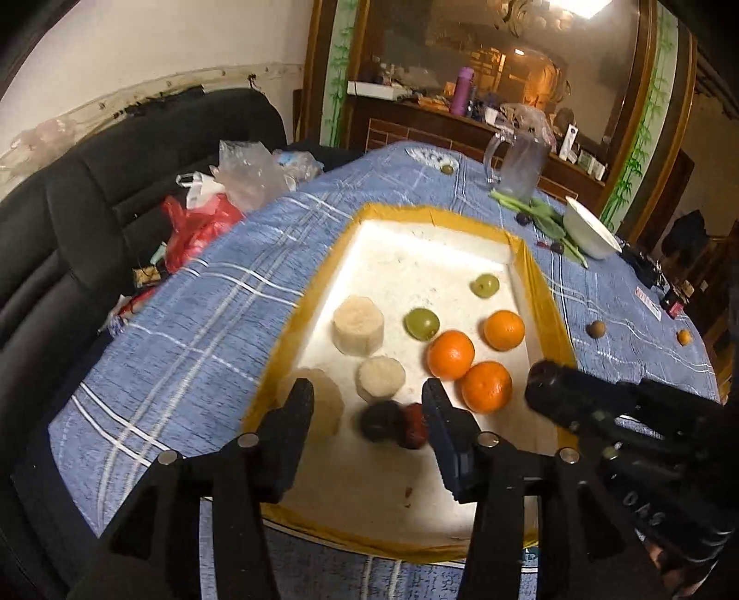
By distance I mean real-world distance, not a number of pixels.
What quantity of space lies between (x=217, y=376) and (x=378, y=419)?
103mm

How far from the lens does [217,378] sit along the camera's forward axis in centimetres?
15.6

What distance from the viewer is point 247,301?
8.09 inches

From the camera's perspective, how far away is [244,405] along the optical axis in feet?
0.496

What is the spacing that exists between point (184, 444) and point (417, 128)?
126.2 cm

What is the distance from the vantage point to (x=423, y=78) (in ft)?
3.285

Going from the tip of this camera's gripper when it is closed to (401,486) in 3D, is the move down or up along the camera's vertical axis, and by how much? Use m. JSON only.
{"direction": "down", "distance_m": 0.066}

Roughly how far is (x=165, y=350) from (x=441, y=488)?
199 millimetres

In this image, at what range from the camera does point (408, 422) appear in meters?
0.154

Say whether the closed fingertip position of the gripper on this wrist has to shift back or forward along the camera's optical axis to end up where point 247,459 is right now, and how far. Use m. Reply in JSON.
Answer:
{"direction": "back", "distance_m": 0.066}

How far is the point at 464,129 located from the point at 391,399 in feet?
3.788

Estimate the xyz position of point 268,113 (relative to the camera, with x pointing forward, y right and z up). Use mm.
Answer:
(947, -429, 849)

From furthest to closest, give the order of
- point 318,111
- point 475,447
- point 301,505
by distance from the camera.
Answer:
point 318,111 > point 301,505 > point 475,447

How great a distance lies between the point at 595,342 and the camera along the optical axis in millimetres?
251

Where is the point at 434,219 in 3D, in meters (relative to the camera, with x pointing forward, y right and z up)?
(0.294, 0.073, 0.100)

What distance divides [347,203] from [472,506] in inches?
13.01

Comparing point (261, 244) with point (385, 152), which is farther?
point (385, 152)

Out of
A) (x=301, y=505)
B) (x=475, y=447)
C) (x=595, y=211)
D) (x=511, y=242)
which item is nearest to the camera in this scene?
(x=475, y=447)

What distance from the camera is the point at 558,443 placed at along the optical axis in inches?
5.53

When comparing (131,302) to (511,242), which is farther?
(131,302)

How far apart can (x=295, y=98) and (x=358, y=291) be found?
63.88 inches

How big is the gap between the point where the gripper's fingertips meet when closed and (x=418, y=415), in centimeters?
4.7

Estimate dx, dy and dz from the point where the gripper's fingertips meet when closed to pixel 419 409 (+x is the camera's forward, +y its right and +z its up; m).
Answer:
(0.029, 0.030, -0.024)

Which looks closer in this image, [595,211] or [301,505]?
[301,505]

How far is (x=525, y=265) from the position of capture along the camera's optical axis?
0.860 ft

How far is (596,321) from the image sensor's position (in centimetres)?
25.3

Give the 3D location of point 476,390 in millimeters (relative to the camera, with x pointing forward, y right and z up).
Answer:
(167, 69, -51)
